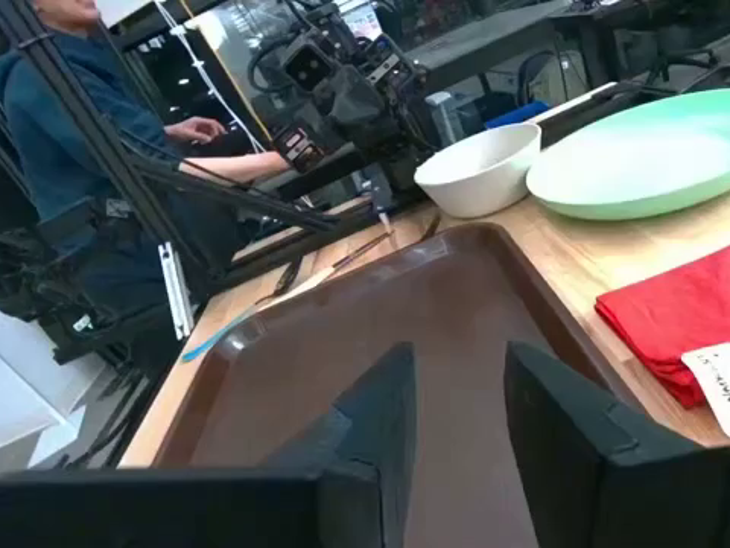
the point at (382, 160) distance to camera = 72.2 centimetres
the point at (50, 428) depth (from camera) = 298.9 centimetres
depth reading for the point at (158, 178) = 73.2 centimetres
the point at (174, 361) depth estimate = 67.1 centimetres
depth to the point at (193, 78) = 379.1 centimetres
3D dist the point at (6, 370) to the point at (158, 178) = 278.7 centimetres
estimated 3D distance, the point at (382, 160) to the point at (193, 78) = 356.8 centimetres
